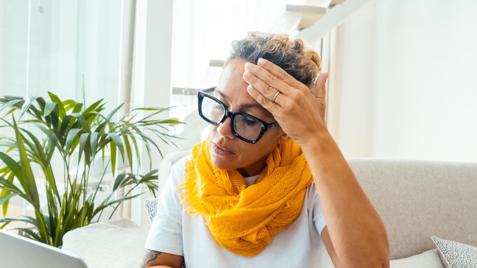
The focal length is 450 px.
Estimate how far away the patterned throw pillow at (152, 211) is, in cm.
132.8
